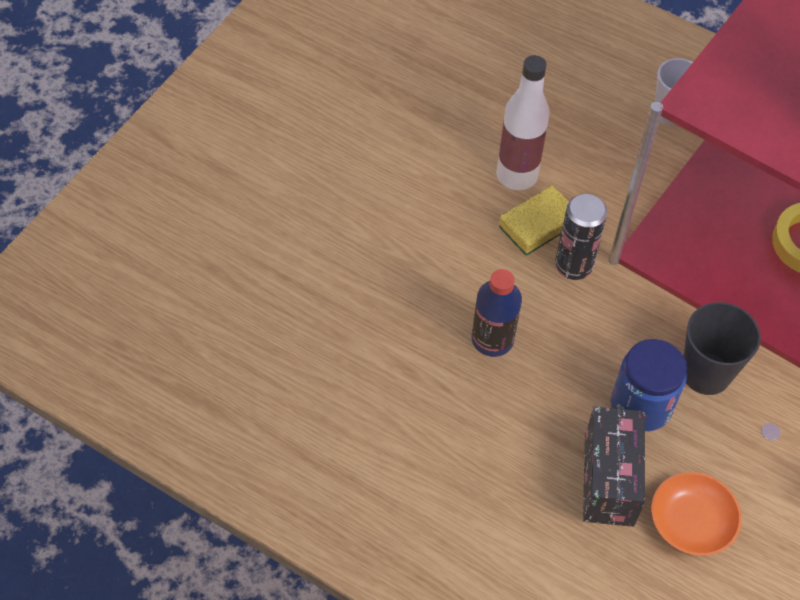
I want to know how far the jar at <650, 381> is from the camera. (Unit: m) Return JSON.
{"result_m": 1.68}

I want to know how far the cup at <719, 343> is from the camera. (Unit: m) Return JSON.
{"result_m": 1.80}

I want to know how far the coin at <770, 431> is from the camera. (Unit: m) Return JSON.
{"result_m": 1.77}

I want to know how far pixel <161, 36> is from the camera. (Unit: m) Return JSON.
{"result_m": 3.34}

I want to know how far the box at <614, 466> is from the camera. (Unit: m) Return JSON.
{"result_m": 1.65}

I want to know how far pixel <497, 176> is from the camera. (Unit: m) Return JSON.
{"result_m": 1.98}

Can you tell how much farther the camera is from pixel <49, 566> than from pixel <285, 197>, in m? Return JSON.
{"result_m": 0.67}

